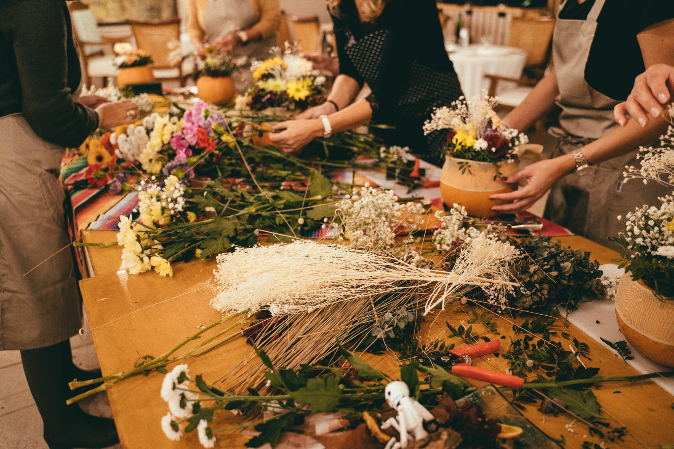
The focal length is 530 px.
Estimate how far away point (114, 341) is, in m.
0.97
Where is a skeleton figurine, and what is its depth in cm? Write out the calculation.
Position in the image: (404, 414)
Edge pixels: (397, 380), (406, 446)
Size in the image = √((406 - 397)² + (446 - 380)²) = 67 px
True size ≈ 9.2 cm
Distance = focal length × true size / size in the image = 530 × 9.2 / 67 = 72.8 cm
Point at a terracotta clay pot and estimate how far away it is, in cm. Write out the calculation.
Position in the image: (474, 185)
Edge pixels: (440, 184), (516, 185)
Size in the image = √((516 - 440)² + (185 - 184)²) = 76 px
True size ≈ 18.2 cm
Distance = focal length × true size / size in the image = 530 × 18.2 / 76 = 126.9 cm
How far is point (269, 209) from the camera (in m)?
1.31
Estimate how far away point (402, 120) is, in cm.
172.0
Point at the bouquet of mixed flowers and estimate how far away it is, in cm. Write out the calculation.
Position in the image: (476, 131)
Edge pixels: (432, 113), (524, 143)
Size in the image = √((524 - 432)² + (143 - 113)²) = 97 px
True size ≈ 22.7 cm
Distance = focal length × true size / size in the image = 530 × 22.7 / 97 = 124.0 cm
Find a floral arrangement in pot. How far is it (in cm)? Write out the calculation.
Position in the image: (474, 153)
Edge pixels: (471, 99), (480, 215)
Size in the image = √((480 - 471)² + (215 - 99)²) = 116 px
True size ≈ 27.5 cm
Distance = focal length × true size / size in the image = 530 × 27.5 / 116 = 125.6 cm
